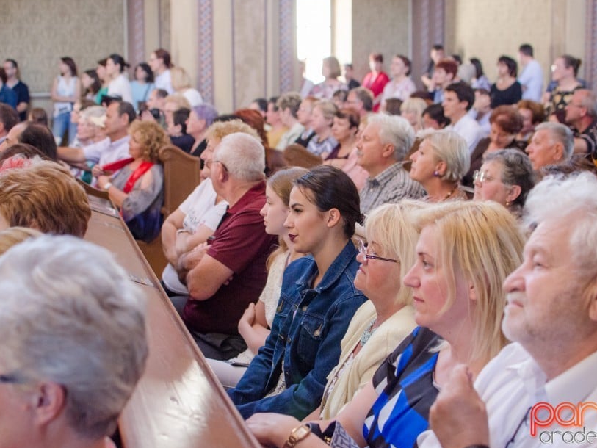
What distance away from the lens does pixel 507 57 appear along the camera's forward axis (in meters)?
10.5

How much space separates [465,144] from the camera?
473 cm

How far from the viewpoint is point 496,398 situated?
1751mm

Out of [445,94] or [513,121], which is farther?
[445,94]

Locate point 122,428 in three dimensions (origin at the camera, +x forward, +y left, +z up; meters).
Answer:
(1.74, 0.35, -0.41)

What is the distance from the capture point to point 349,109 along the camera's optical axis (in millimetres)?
7612

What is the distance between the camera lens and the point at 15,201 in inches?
104

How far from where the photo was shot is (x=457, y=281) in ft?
6.68

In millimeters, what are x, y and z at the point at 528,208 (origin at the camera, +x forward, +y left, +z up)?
(1919, -505, 35)

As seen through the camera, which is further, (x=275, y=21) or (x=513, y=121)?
(x=275, y=21)

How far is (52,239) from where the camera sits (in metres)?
1.34

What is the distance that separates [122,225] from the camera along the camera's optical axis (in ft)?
15.3

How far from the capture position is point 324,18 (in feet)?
51.4

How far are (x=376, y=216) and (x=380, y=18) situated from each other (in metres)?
13.3

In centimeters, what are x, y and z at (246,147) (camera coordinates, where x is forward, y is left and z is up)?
(451, 27, 39)

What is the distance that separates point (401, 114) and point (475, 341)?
7.01 meters

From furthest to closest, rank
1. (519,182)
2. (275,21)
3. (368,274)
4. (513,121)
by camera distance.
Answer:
1. (275,21)
2. (513,121)
3. (519,182)
4. (368,274)

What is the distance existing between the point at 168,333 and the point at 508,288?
111 centimetres

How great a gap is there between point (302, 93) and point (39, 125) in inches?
237

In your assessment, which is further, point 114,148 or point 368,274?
point 114,148

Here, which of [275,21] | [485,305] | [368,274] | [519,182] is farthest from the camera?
[275,21]

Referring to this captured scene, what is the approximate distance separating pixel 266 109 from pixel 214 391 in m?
7.52

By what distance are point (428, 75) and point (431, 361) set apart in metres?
11.5
